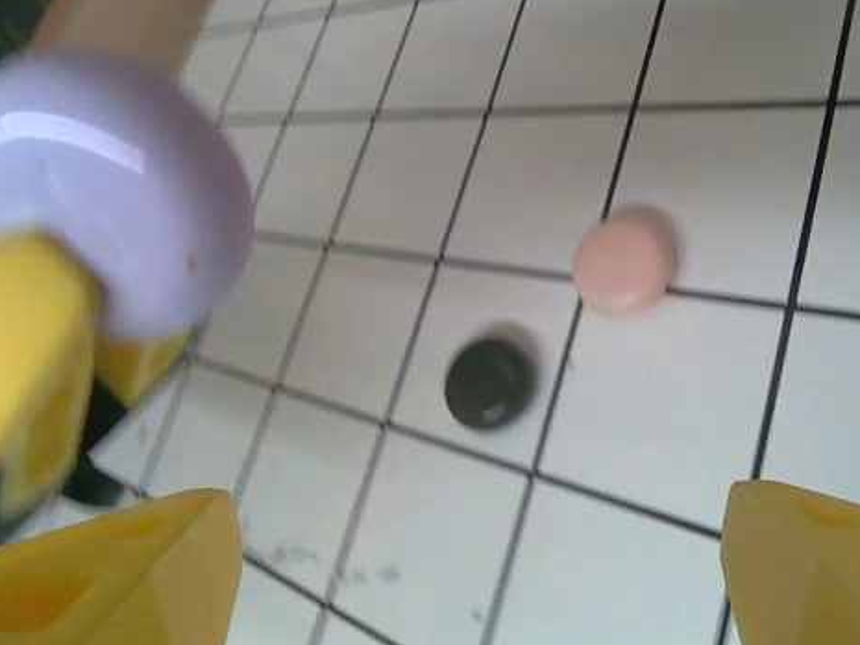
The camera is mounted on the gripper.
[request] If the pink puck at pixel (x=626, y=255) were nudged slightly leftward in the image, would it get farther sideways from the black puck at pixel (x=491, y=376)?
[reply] no
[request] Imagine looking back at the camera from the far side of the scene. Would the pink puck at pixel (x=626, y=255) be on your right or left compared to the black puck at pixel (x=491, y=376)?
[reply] left
